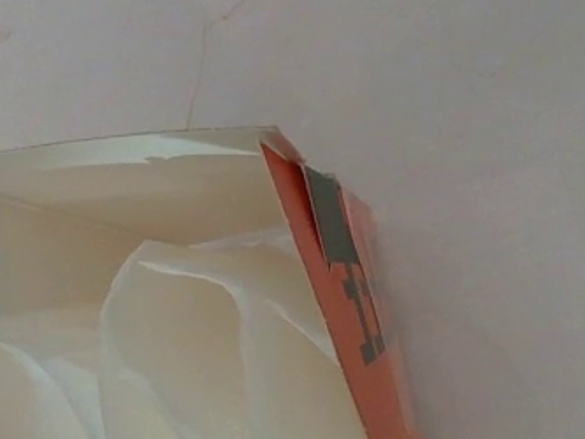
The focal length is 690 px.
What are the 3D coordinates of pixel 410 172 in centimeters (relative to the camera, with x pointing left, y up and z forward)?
(-3.6, 1.4, 21.5)

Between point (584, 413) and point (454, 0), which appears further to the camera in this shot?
point (454, 0)

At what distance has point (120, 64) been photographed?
0.230 meters

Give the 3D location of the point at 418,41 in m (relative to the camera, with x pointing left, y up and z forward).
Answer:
(-0.039, 0.056, 0.221)

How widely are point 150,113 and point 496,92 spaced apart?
109mm

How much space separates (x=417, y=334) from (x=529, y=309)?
0.033 meters

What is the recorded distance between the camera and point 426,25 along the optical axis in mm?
222

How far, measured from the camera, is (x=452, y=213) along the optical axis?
0.211 m

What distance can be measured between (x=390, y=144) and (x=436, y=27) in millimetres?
40

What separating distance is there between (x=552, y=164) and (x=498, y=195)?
0.73 inches

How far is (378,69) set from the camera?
0.221 metres

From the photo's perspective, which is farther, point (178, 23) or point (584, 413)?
point (178, 23)

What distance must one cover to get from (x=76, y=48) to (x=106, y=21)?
13 millimetres

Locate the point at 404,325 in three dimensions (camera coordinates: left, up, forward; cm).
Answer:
(-3.3, -3.2, 20.7)

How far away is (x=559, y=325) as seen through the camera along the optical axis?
0.668ft

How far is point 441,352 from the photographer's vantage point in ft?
0.672

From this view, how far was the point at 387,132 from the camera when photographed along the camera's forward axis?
0.713 ft

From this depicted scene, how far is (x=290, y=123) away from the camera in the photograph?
0.724 ft

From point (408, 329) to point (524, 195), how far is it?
0.173ft

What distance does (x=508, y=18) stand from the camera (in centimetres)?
22.0
